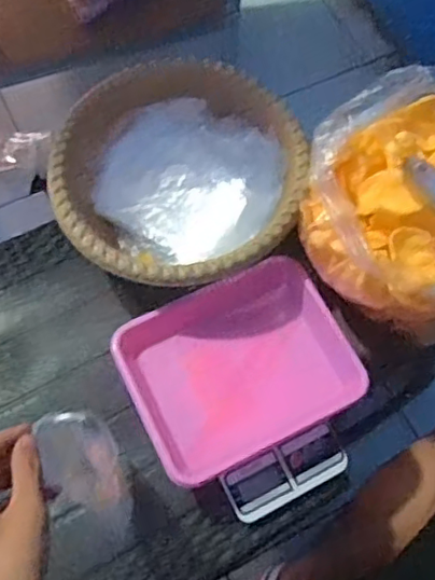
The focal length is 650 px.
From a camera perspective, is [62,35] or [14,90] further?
[14,90]

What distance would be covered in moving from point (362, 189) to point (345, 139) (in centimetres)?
5.4

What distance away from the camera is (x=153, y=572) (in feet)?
2.194

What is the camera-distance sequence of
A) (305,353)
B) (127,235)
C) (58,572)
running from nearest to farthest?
1. (58,572)
2. (305,353)
3. (127,235)

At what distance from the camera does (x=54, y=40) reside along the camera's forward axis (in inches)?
51.48

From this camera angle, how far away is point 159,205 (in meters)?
0.785

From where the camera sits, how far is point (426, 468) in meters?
0.831

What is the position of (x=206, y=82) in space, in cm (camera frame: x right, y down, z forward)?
(-1.3, -24.5, 76.3)

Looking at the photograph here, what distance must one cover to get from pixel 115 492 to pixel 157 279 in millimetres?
229

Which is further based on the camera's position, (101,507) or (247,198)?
(247,198)

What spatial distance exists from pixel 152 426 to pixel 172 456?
0.036 metres

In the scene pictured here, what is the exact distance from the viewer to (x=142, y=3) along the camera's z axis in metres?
1.194

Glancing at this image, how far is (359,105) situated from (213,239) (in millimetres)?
228

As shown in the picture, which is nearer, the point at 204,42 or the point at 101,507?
the point at 101,507

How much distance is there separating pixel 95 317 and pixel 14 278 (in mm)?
116

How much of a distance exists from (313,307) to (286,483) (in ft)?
0.612

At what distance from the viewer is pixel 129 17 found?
3.999ft

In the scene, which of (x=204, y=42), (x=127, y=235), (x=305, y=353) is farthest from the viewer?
(x=204, y=42)

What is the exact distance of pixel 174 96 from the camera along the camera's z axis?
0.774 m

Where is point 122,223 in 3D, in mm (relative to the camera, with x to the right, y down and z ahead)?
(-115, -81, 792)

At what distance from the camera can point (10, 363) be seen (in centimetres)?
75.0

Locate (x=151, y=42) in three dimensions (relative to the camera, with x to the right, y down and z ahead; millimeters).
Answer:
(-129, -483, 1262)

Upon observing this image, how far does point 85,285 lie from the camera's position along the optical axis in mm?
800
